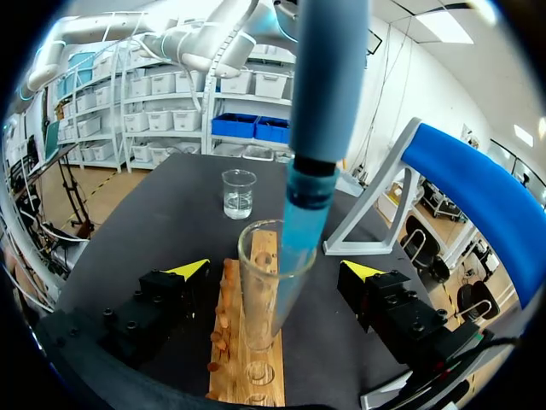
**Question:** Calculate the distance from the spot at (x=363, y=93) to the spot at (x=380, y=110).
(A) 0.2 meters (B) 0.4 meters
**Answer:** B

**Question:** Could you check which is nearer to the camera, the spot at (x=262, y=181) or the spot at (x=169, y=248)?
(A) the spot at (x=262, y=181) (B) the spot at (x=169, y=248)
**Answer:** B

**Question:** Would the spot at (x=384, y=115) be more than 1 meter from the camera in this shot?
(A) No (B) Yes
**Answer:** B

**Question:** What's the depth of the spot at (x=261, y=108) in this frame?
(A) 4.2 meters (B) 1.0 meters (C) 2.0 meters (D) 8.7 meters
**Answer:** C

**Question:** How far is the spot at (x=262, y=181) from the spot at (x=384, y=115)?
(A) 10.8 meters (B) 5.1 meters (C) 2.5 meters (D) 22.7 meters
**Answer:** C

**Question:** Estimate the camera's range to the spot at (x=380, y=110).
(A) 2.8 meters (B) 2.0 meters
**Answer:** B

